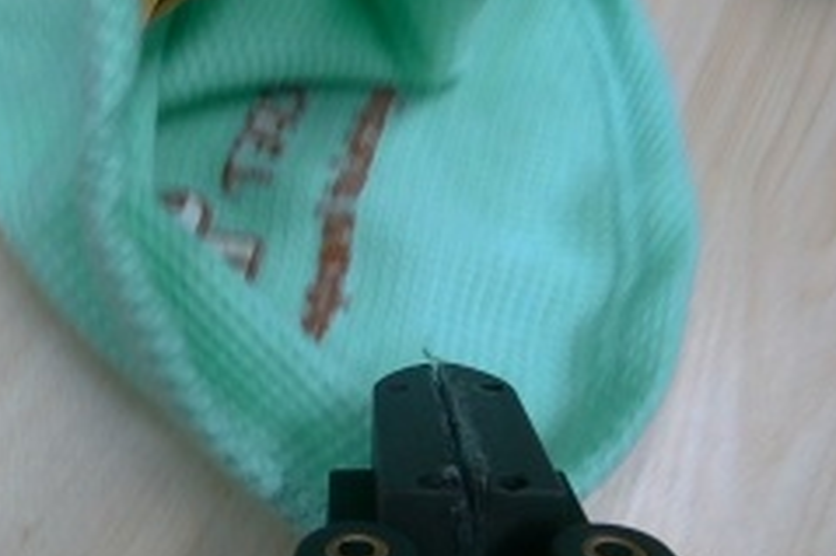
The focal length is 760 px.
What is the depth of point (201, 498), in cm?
11.4
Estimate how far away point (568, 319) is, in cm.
14.0
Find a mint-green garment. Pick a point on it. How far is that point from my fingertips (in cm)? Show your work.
Where the fingertips would meet: at (435, 432), depth ≈ 11.4 cm
Mint-green garment: at (337, 180), depth ≈ 14.0 cm
Ahead = object depth − fingertip depth = 14.0 − 11.4 = 2.6 cm
Right of the fingertips ≈ -1.6 cm
Down from the fingertips ≈ -4.5 cm
Straight-line distance = √(ahead² + right² + down²) = √(2.6² + (-1.6)² + (-4.5)²) = 5.4 cm
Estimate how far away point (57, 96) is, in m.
0.12
